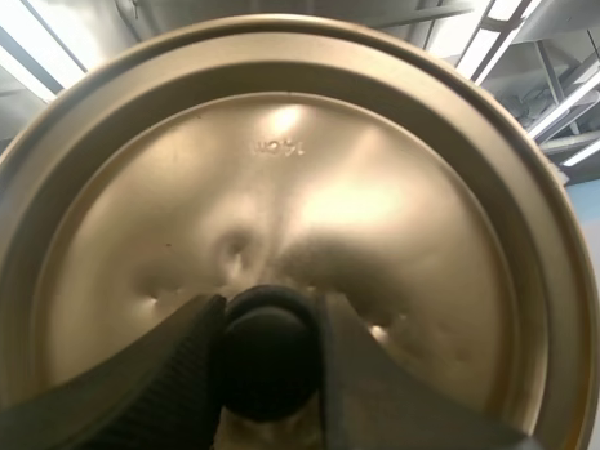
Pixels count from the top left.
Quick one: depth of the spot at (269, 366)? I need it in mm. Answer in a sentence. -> The spot at (269, 366) sits 118 mm from the camera.
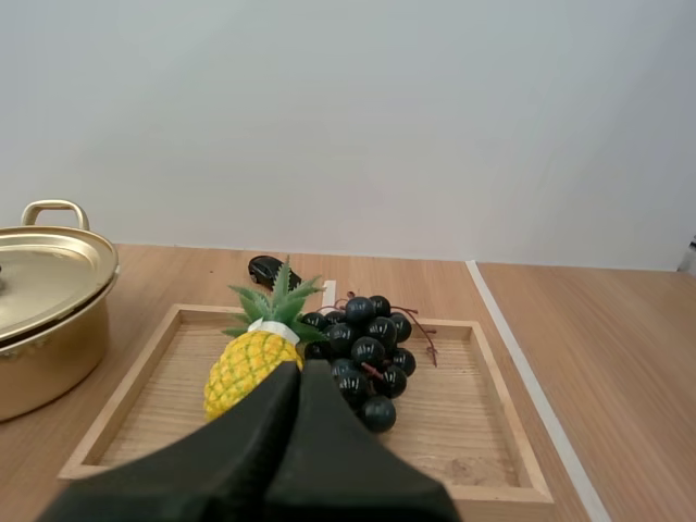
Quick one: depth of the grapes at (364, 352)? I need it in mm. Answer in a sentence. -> The grapes at (364, 352) sits 261 mm from the camera.
